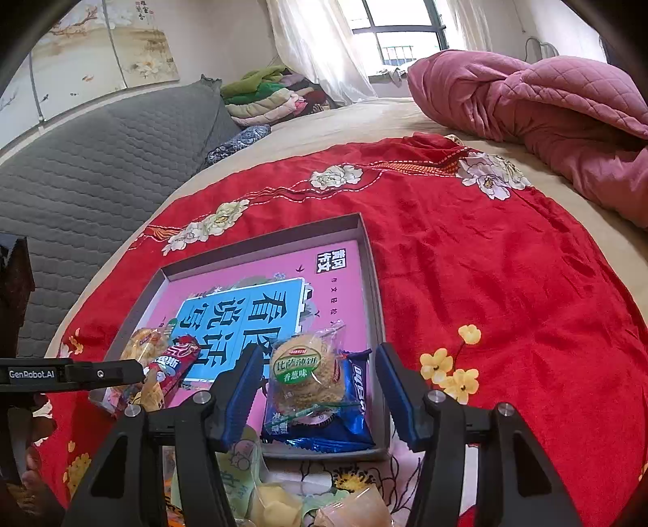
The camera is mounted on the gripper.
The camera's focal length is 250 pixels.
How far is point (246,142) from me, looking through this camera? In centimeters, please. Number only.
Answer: 111.4
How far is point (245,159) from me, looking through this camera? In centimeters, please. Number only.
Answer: 80.2
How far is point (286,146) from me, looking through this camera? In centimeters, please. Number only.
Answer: 75.4
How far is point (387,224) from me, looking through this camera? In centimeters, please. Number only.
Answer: 27.0
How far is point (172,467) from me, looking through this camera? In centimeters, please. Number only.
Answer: 9.6
